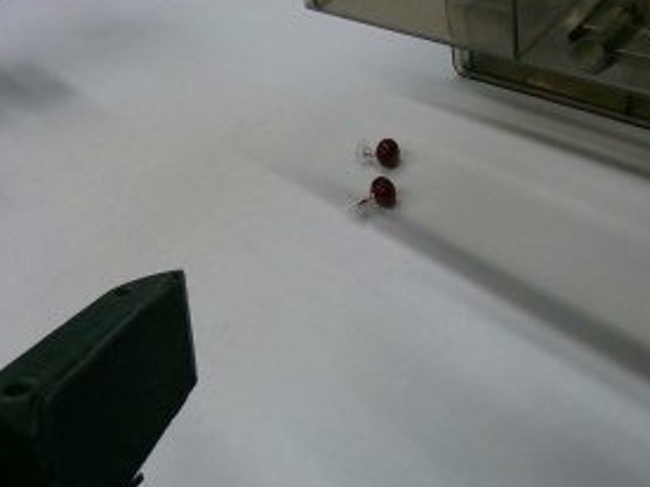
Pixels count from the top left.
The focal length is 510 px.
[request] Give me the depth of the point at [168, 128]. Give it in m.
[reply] About 0.275 meters from the camera.
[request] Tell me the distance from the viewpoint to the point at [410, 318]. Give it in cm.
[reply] It's about 15.6 centimeters away.
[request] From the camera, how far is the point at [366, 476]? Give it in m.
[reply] I'd say 0.128 meters.
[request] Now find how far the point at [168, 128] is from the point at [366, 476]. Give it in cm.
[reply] It's about 20.8 centimeters.
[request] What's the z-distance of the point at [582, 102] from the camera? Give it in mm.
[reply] Looks like 194 millimeters.
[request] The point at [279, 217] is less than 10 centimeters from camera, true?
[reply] Nope
